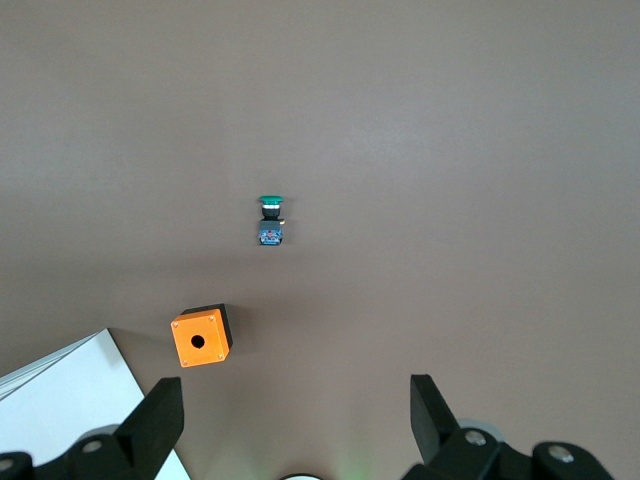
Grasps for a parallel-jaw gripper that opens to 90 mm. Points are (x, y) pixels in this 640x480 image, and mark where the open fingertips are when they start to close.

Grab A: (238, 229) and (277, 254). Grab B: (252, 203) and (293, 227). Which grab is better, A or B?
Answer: B

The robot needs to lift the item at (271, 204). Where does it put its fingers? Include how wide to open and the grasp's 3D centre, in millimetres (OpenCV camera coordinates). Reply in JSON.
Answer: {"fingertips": [[255, 219], [291, 220]], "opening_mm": 58, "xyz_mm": [-80, -36, 640]}

